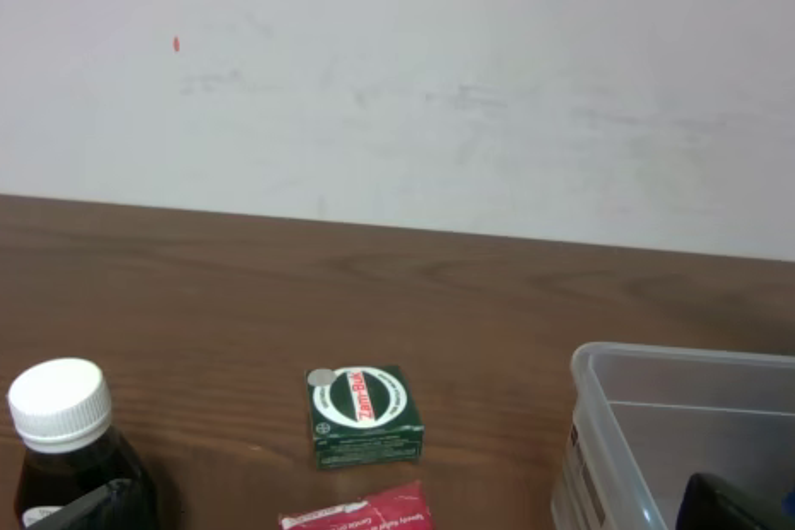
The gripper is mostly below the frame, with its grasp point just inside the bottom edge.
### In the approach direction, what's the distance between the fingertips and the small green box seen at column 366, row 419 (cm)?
19.0 cm from the fingertips.

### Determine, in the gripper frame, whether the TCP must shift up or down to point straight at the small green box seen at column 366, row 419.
Shift down.

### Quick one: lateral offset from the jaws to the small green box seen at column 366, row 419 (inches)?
About 0.8 in to the left.

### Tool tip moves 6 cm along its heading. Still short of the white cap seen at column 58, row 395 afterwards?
yes

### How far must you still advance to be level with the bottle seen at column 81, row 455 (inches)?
3.4 in or so.

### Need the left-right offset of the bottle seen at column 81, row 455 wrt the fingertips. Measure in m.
Something like 0.116 m to the left.

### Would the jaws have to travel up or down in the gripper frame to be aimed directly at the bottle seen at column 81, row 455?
For pointing at the bottle seen at column 81, row 455, the required vertical shift in the end effector's frame is down.

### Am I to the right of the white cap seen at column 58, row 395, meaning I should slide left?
yes

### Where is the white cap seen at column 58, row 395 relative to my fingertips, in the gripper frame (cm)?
Go 12.0 cm to the left, 4.1 cm down and 9.0 cm forward.

